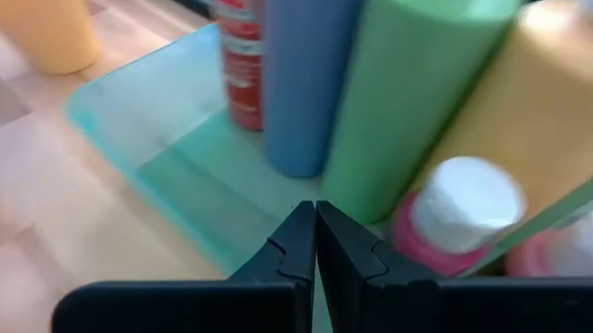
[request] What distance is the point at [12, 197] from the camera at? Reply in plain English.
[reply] Around 18.9 centimeters.
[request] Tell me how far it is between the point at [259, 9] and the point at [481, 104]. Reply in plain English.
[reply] They're about 11.2 centimeters apart.
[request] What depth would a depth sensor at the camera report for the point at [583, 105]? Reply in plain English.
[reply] That's 8.1 centimeters.
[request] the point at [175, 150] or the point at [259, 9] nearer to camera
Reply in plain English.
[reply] It looks like the point at [259, 9] is nearer.
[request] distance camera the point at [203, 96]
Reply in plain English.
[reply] Estimated at 22.4 centimeters.
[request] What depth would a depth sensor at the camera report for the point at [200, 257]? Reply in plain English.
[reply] Somewhere near 17.6 centimeters.
